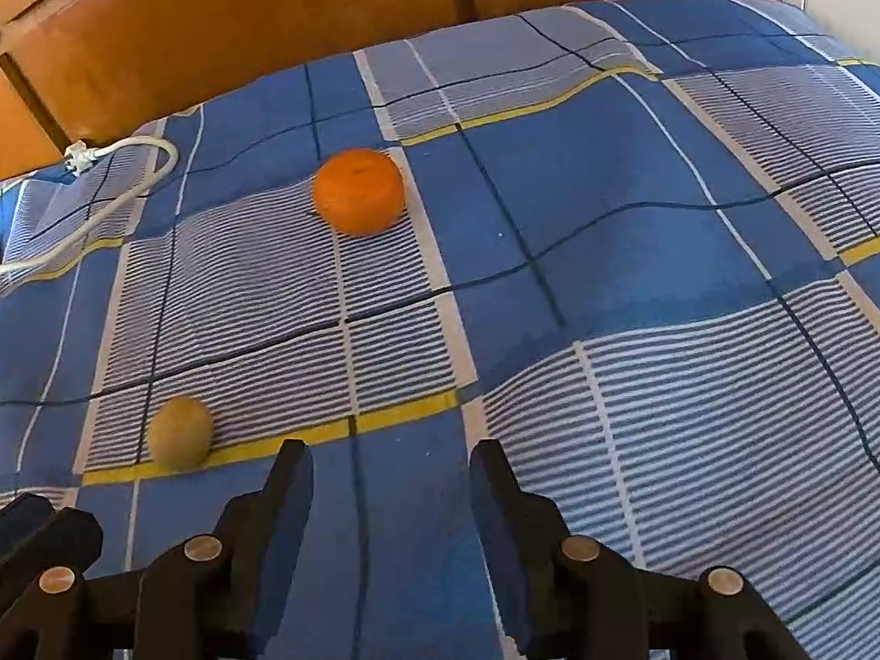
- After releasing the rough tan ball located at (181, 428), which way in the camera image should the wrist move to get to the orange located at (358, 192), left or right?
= right
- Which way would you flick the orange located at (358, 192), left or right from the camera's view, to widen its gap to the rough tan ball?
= right
